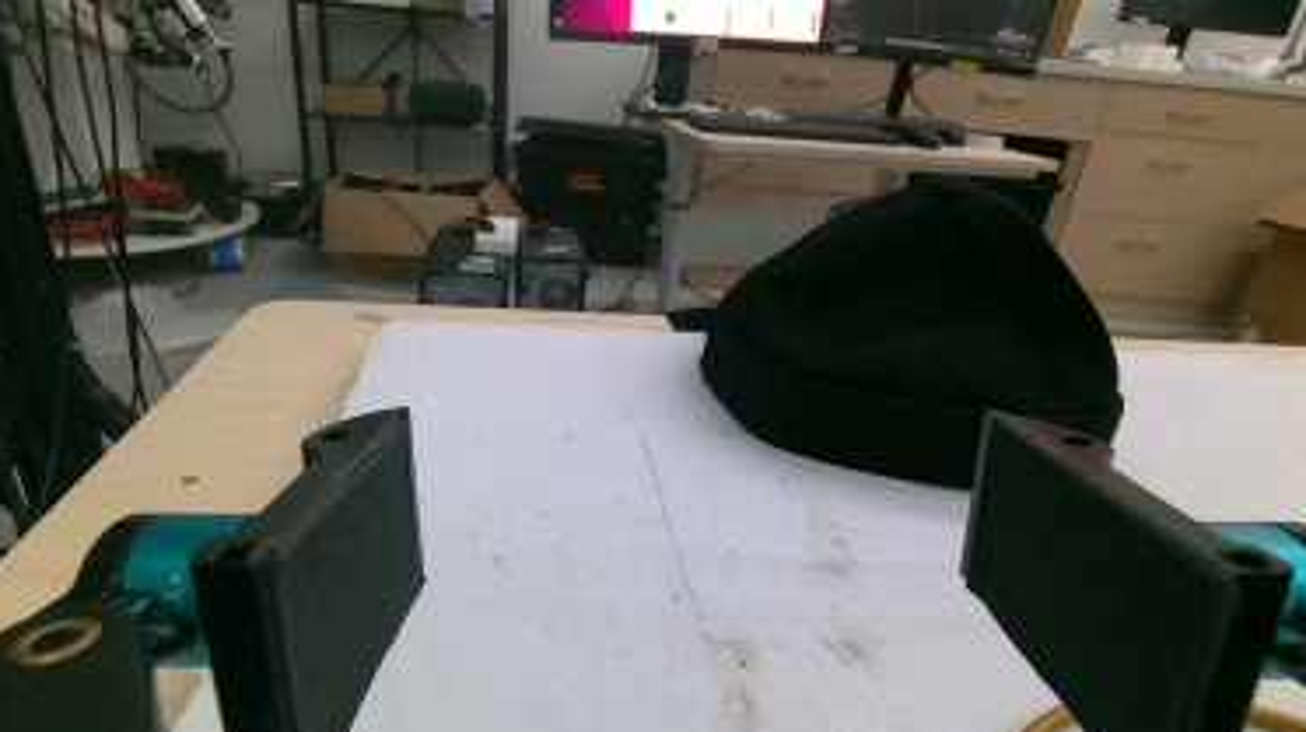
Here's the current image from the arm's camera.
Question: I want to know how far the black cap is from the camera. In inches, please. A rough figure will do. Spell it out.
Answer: Thirteen inches

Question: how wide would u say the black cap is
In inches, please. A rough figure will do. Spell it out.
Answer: Six inches

